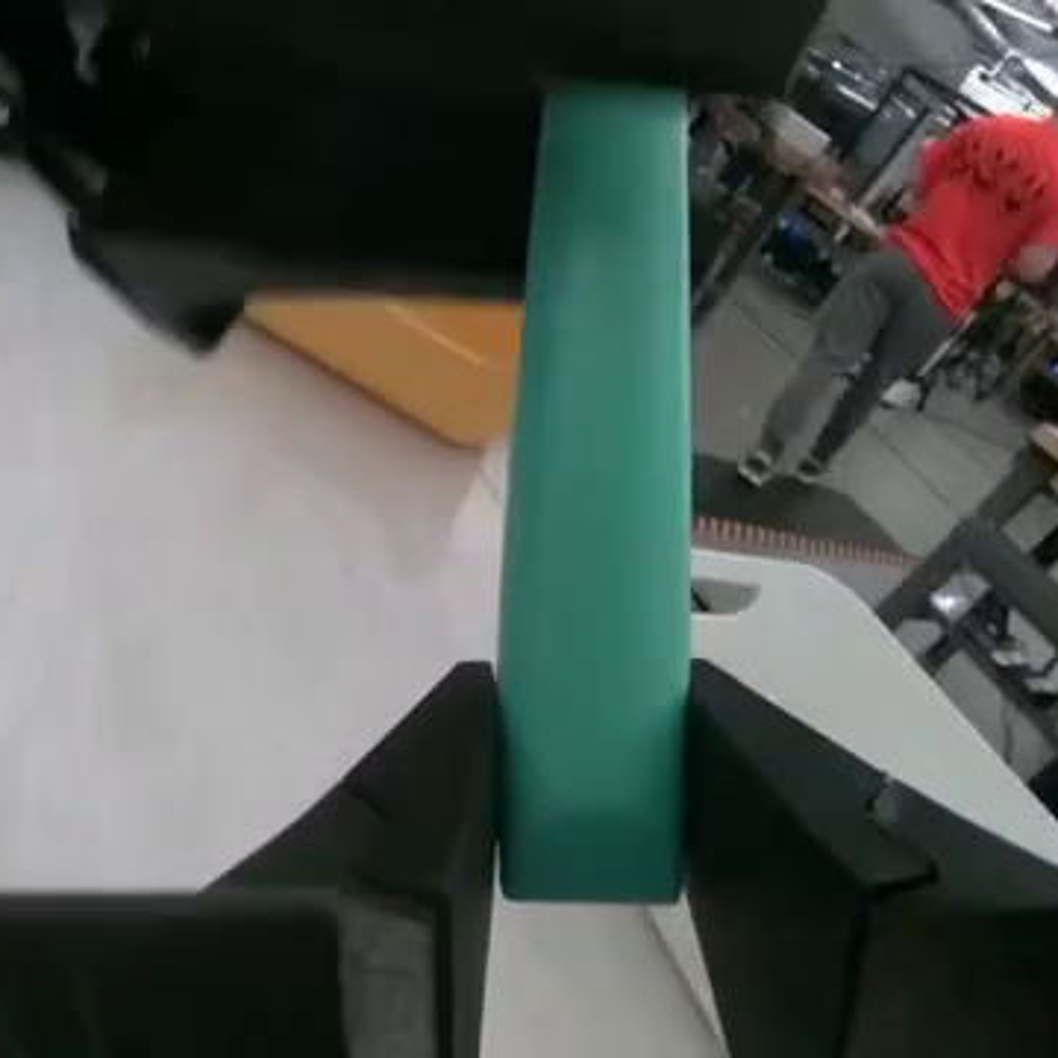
Lengthwise, the green handle comes in at around 8.7 centimeters.
The width of the green handle is 1.9 centimeters.
The green handle lies at roughly 8.9 centimeters from the camera.
